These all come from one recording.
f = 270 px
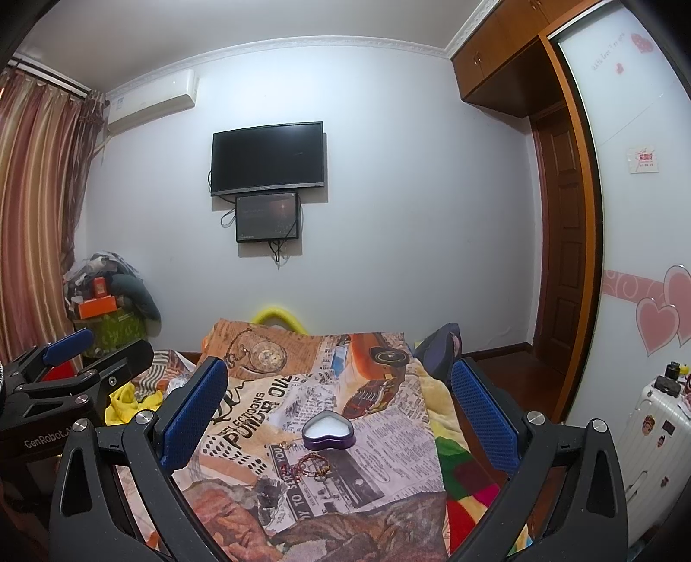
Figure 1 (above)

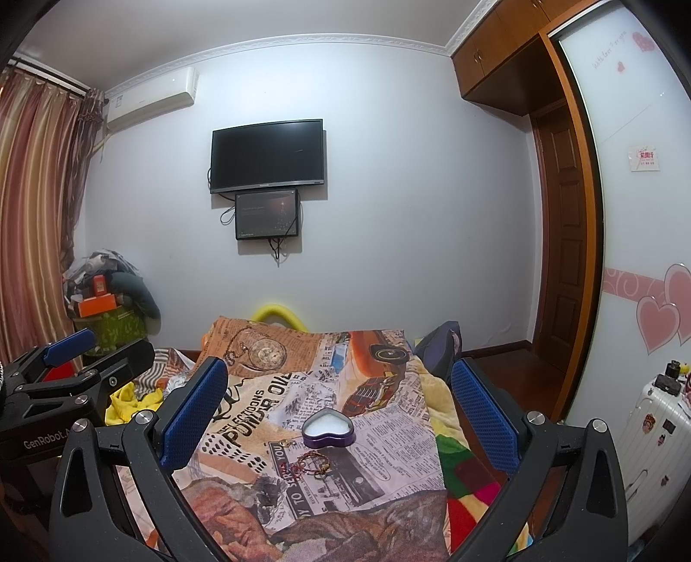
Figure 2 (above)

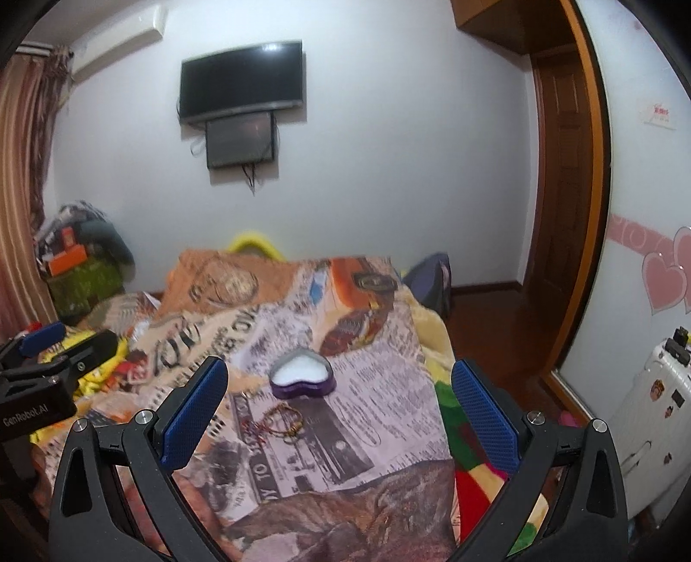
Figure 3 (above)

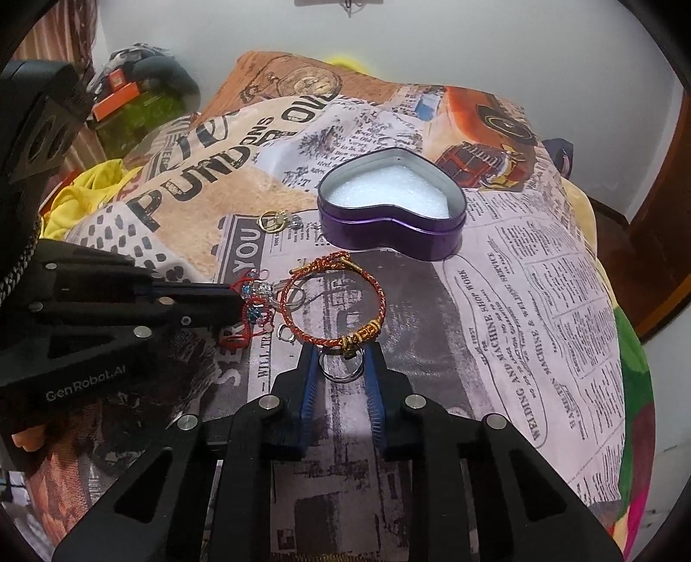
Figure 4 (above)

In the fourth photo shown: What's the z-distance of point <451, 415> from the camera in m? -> 0.07 m
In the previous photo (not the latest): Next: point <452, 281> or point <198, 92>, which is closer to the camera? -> Point <198, 92>
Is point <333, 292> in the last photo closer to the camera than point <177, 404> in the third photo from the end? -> No
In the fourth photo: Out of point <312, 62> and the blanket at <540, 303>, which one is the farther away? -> Point <312, 62>
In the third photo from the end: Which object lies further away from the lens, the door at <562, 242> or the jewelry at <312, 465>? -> The door
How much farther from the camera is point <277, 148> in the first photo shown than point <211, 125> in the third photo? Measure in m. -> 0.30 m
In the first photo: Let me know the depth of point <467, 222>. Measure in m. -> 1.68 m
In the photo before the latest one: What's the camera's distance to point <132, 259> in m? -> 1.45 m
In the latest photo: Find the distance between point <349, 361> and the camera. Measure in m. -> 0.12 m
